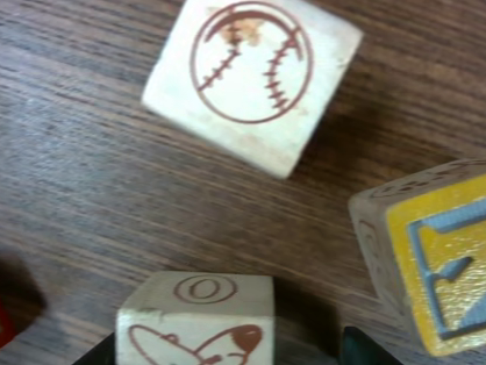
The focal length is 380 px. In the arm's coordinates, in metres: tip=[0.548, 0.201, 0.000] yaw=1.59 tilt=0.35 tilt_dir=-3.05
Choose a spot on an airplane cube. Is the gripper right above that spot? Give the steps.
Airplane cube: pixel (198, 348)
Spot straight below the gripper: (238, 344)
Error right in the image ≈ -0.007 m
Error up in the image ≈ 0.009 m
Image right, in the arm's axes = (cos(yaw), sin(yaw)) = (cos(1.59), sin(1.59)) = (-0.019, 1.000)
Image up, in the arm's axes = (-sin(yaw), cos(yaw)) = (-1.000, -0.019)
Move = error right × image right + error up × image up = -0.007 × (-0.019, 1.000) + 0.009 × (-1.000, -0.019) = (-0.009, -0.007) m
Goal = tip + move = (0.548, 0.201) + (-0.009, -0.007) = (0.539, 0.194) m
Distance to move = √((-0.009)² + (-0.007)²) = 0.011 m
Lined up (within 0.02 m)? 0.011 < 0.02, so yes
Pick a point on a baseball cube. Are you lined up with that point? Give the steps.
Baseball cube: pixel (254, 68)
Spot straight below the gripper: (238, 344)
Error right in the image ≈ 0.003 m
Error up in the image ≈ 0.060 m
Image right, in the arm's axes = (cos(yaw), sin(yaw)) = (cos(1.59), sin(1.59)) = (-0.019, 1.000)
Image up, in the arm's axes = (-sin(yaw), cos(yaw)) = (-1.000, -0.019)
Move = error right × image right + error up × image up = 0.003 × (-0.019, 1.000) + 0.060 × (-1.000, -0.019) = (-0.060, 0.002) m
Goal = tip + move = (0.548, 0.201) + (-0.060, 0.002) = (0.488, 0.203) m
Distance to move = √((-0.060)² + 0.002²) = 0.060 m
Lined up (within 0.02 m)? 0.060 ≥ 0.02, so no
